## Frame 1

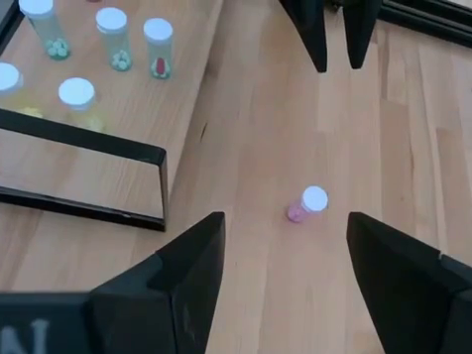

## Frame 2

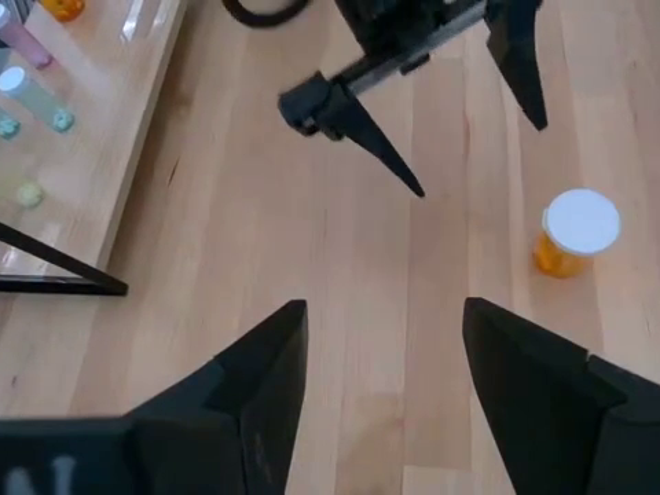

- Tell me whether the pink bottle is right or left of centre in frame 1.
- right
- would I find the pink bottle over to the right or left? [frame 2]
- left
